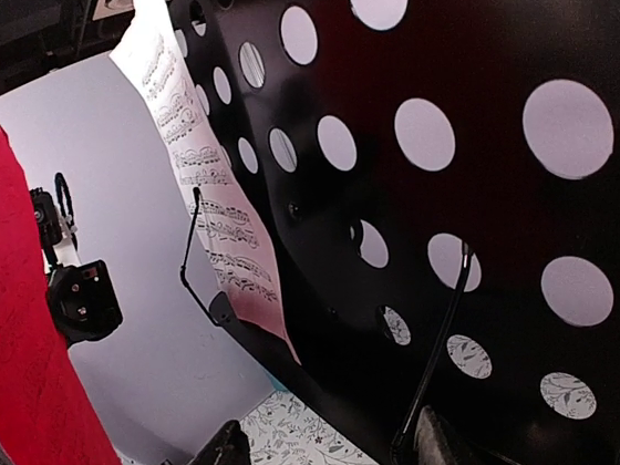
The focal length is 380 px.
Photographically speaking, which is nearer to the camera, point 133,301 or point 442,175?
point 442,175

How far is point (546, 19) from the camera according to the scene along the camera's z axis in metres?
0.06

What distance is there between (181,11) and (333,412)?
271 millimetres

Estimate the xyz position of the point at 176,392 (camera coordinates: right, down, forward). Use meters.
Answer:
(-0.329, 0.386, 0.826)

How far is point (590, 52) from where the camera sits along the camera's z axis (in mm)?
59

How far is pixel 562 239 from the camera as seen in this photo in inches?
3.27

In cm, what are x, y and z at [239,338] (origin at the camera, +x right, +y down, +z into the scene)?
(-6.4, 9.5, 32.9)

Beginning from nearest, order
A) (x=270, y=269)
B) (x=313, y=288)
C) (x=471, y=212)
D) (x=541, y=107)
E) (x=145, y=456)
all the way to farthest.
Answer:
(x=541, y=107) → (x=471, y=212) → (x=313, y=288) → (x=270, y=269) → (x=145, y=456)

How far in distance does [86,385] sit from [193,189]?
657 millimetres

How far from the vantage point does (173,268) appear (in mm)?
834

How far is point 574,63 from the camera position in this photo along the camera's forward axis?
63 millimetres

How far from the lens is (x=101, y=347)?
28.39 inches

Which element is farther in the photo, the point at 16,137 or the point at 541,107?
the point at 16,137

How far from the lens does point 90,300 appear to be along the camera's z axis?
303 mm

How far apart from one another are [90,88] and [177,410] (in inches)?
30.74

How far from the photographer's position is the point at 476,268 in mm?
112

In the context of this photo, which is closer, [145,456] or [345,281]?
[345,281]

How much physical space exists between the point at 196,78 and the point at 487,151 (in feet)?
0.64

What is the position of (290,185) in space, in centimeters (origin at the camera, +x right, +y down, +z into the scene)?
(-1.0, -2.3, 18.5)

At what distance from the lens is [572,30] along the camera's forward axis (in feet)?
0.20

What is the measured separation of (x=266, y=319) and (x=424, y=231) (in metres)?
0.20

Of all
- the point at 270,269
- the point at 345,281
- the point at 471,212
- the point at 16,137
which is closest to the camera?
the point at 471,212

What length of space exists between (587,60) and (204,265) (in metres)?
0.89
